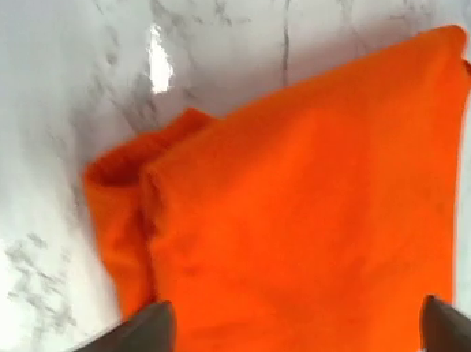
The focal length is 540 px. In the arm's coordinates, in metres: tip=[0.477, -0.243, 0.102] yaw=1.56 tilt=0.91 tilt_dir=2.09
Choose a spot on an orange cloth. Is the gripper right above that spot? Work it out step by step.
Orange cloth: at (287, 218)
Where the gripper would land: (167, 242)
Offset right in the image ≈ 0.058 m
Offset up in the image ≈ -0.010 m (as if seen from straight overhead; perspective puts the point's pixel above the landing spot)
Image right, in the arm's axes = (cos(yaw), sin(yaw)) = (cos(1.56), sin(1.56)) = (0.011, 1.000)
Image up, in the arm's axes = (-sin(yaw), cos(yaw)) = (-1.000, 0.011)
Move = offset right * image right + offset up * image up = 0.058 * (0.011, 1.000) + (-0.010) * (-1.000, 0.011) = (0.011, 0.058) m
New position = tip + move = (0.477, -0.243) + (0.011, 0.058) = (0.488, -0.185) m
Length of the move = sqrt(0.011^2 + 0.058^2) = 0.059 m
Lined up (within 0.02 m)? 0.059 >= 0.02, so no
